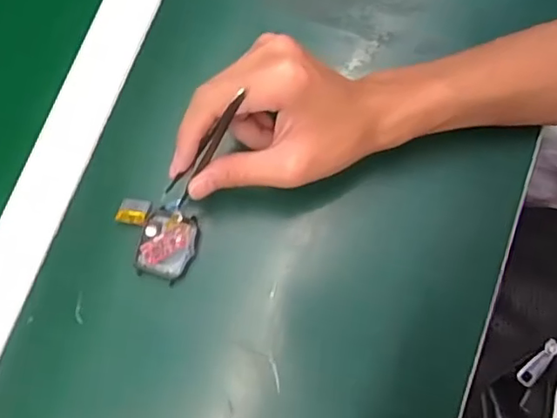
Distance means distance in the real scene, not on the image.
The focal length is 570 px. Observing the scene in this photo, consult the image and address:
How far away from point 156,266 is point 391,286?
168mm

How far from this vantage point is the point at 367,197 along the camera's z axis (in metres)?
0.43

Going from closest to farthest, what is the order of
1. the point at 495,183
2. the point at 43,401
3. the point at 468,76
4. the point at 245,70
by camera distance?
the point at 245,70, the point at 468,76, the point at 495,183, the point at 43,401

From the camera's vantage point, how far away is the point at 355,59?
1.384 feet

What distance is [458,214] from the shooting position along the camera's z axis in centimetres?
42.0

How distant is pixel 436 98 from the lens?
36.3cm

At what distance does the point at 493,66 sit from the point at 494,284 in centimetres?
15.0

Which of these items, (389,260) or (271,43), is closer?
(271,43)

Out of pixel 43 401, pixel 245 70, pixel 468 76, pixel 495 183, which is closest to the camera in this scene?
pixel 245 70

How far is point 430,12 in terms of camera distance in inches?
16.93

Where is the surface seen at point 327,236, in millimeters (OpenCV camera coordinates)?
(37, 21, 434)

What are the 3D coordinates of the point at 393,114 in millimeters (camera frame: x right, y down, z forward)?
(72, -59, 360)

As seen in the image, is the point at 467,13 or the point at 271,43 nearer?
the point at 271,43

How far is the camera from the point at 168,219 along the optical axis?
15.40 inches

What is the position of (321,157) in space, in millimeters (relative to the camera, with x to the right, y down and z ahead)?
(25, -31, 338)

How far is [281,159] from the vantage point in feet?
1.12

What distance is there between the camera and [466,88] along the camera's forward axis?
36.4cm

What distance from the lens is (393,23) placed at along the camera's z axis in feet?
1.41

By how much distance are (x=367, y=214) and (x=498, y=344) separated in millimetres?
143

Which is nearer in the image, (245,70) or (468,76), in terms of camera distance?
(245,70)

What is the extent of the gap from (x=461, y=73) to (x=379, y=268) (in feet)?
0.49

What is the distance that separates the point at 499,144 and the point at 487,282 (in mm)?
98

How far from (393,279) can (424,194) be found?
68mm
